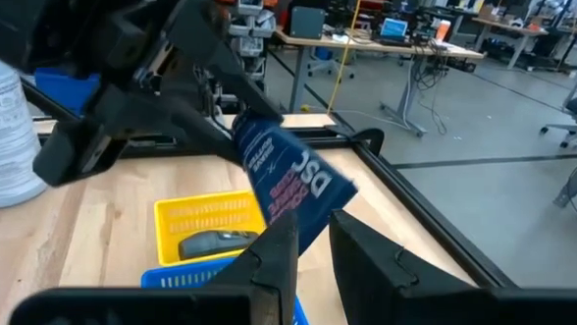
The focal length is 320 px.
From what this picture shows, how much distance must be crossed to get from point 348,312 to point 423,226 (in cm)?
51.5

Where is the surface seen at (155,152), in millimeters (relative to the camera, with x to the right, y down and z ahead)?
(-254, -19, 599)

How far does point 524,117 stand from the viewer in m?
3.917

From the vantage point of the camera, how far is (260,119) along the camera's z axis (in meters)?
0.180

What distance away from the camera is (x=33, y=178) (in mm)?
454

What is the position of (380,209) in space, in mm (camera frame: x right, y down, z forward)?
(164, 84, 570)

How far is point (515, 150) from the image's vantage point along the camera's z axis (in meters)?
3.067

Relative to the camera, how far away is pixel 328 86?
12.338 feet

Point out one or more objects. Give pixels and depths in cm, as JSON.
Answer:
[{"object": "dark blue tube", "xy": [285, 176], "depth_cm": 14.5}, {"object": "dark bottle", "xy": [216, 244], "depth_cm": 38.8}]

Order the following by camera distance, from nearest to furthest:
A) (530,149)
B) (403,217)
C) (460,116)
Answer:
(403,217) → (530,149) → (460,116)

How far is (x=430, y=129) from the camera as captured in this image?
10.518 feet

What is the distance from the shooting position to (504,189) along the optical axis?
2417 millimetres

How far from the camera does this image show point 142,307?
0.112 feet

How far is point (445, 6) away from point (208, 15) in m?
5.786

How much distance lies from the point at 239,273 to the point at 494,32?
23.082 feet

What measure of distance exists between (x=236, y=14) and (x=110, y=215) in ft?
6.032

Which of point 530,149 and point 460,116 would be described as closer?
point 530,149

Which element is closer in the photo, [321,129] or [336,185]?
[336,185]
